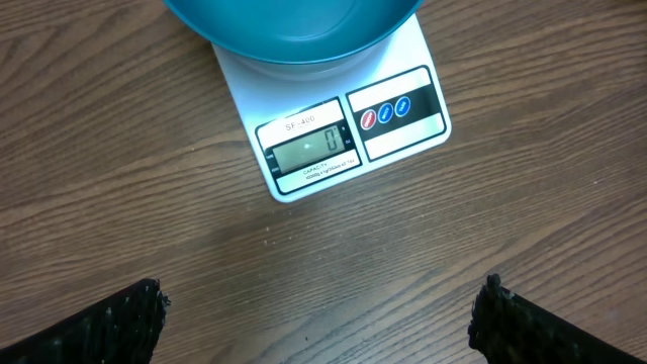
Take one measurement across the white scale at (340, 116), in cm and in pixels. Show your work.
True size ≈ 15.1 cm
Edge pixels: (244, 127), (430, 57)
Apparent size = √((430 − 244)² + (127 − 57)²) = 199 px
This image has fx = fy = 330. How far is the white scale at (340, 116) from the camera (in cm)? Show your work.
Distance from the camera = focal length × true size ÷ apparent size = 330 × 15.1 ÷ 199 = 25.0 cm
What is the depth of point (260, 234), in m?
0.267
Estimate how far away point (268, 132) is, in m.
0.245
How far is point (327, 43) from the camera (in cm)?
24.1
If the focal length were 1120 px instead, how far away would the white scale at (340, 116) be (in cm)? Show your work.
Distance from the camera = focal length × true size ÷ apparent size = 1120 × 15.1 ÷ 199 = 85.0 cm
